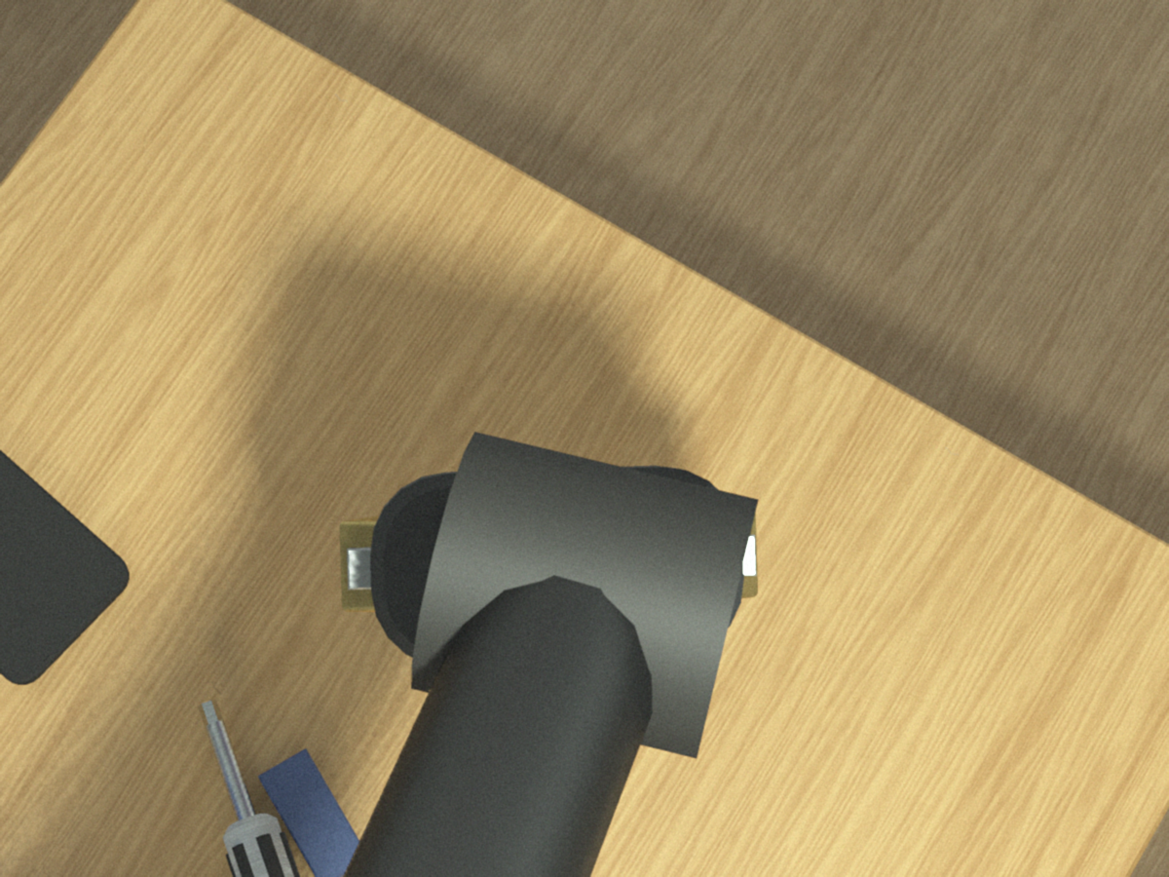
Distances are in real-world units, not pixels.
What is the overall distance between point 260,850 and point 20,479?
202 millimetres

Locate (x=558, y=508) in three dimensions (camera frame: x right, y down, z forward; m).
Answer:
(-0.006, 0.016, 0.661)

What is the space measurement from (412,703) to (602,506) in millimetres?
591

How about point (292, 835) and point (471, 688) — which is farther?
point (292, 835)

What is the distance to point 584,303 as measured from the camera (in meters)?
1.30

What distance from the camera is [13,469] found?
1.26m

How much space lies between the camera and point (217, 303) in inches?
51.10

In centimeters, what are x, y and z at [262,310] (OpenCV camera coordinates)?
(-14.5, -5.8, 129.7)

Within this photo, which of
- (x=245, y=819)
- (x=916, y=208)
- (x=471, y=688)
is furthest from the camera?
(x=916, y=208)

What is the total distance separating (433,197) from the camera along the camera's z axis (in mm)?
1316

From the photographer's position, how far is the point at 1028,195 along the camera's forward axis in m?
2.35

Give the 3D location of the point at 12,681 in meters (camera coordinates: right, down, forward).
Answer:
(-0.246, 0.105, 1.236)

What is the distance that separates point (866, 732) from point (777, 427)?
0.14 metres

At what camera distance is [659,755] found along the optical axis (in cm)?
123.5

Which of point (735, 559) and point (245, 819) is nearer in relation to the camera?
point (735, 559)

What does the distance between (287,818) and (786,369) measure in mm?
299

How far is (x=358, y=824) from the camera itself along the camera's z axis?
1224mm

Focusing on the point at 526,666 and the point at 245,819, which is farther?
the point at 245,819

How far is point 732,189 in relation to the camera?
7.707ft

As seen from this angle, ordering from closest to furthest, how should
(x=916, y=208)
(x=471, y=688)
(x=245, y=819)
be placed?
(x=471, y=688), (x=245, y=819), (x=916, y=208)

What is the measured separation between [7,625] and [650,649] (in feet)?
2.12

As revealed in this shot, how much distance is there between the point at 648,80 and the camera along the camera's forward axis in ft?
7.80

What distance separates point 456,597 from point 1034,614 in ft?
2.11
